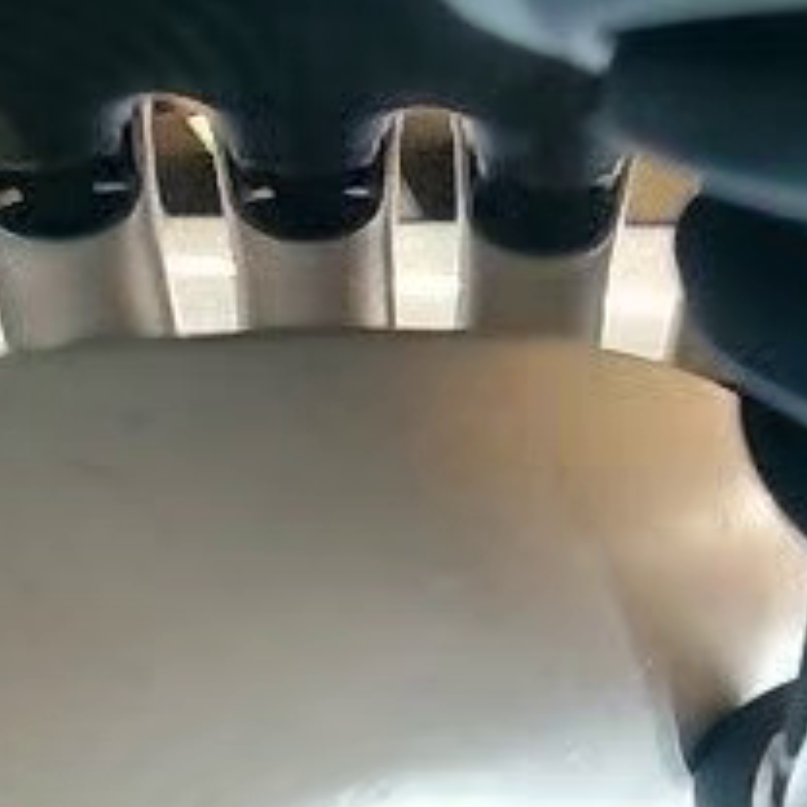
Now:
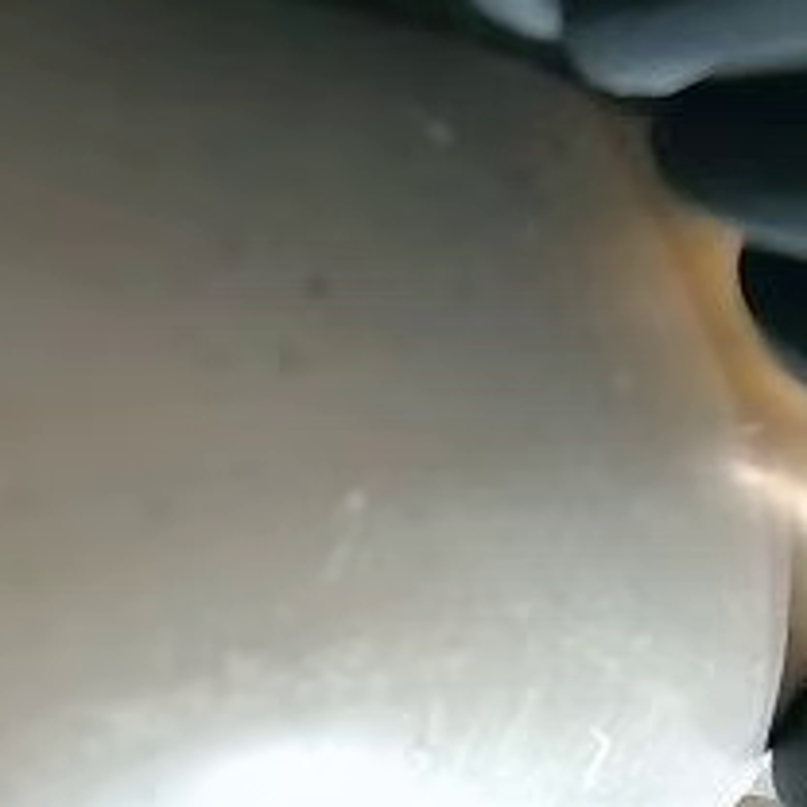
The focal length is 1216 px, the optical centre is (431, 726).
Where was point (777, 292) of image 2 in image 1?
on the gripper
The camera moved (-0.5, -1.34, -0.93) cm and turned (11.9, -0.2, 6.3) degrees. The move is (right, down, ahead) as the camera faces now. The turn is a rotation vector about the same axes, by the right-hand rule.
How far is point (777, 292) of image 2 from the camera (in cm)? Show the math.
In image 1: it moves with the camera, so can't triangulate
Depth: about 7.5 cm
